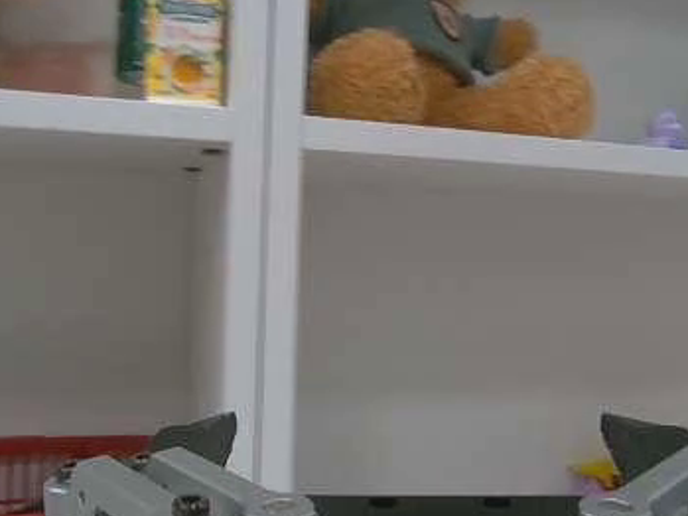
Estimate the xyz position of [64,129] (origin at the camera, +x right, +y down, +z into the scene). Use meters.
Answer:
(-0.137, -0.063, 0.384)

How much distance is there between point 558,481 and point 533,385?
0.332 ft

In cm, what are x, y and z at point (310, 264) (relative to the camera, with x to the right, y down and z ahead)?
(-2.8, 0.6, 66.5)

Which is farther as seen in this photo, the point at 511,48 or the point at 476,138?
the point at 511,48

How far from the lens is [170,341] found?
635mm

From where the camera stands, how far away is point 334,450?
0.68 m

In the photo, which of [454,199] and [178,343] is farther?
[454,199]

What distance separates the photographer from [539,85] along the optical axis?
1.641ft

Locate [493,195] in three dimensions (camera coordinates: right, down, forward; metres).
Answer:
(0.139, -0.057, 0.708)

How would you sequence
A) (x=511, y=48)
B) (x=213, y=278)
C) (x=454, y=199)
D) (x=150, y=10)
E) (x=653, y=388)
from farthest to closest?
(x=653, y=388) > (x=454, y=199) > (x=511, y=48) > (x=213, y=278) > (x=150, y=10)

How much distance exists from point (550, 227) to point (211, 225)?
36.7cm

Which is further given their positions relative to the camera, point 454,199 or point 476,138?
point 454,199

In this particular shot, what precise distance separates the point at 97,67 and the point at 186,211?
136mm

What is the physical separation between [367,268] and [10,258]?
286 mm

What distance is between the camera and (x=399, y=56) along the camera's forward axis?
1.453 ft

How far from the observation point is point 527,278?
721mm

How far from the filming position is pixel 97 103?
15.28 inches

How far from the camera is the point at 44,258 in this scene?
606mm

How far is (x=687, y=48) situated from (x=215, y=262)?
0.56 m

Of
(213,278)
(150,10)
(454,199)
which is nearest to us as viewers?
(150,10)

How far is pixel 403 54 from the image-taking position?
17.50 inches

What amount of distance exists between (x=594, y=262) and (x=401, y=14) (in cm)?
33.0

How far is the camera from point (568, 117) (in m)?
0.50
